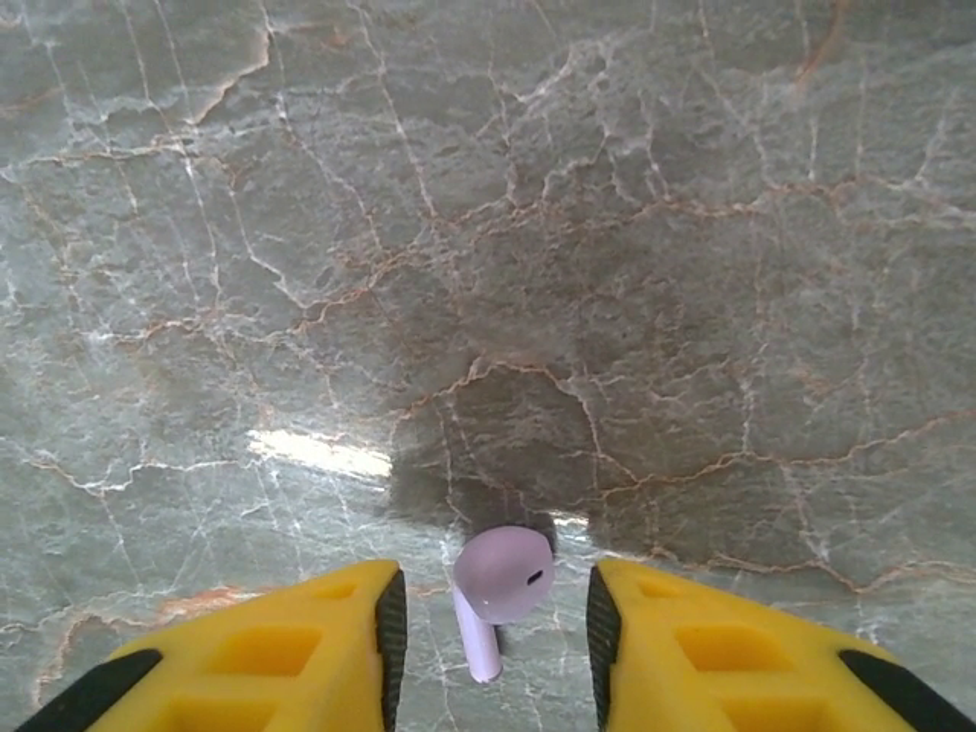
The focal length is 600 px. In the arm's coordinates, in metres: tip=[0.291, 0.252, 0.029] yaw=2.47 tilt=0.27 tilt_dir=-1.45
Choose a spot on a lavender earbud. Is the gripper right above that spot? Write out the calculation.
Lavender earbud: pixel (504, 568)
Going straight down, the gripper lands at: (500, 573)
Offset right in the picture ≈ 0.001 m
Offset up in the picture ≈ 0.001 m
Picture right, in the arm's axes = (cos(yaw), sin(yaw)) = (cos(2.47), sin(2.47)) = (-0.783, 0.622)
Picture up, in the arm's axes = (-sin(yaw), cos(yaw)) = (-0.622, -0.783)
Move = offset right × picture right + offset up × picture up = 0.001 × (-0.783, 0.622) + 0.001 × (-0.622, -0.783) = (-0.001, 0.000) m
Goal = tip + move = (0.291, 0.252) + (-0.001, 0.000) = (0.290, 0.252) m
Distance to move = √((-0.001)² + 0.000²) = 0.001 m
Lined up (within 0.02 m)? 0.001 < 0.02, so yes
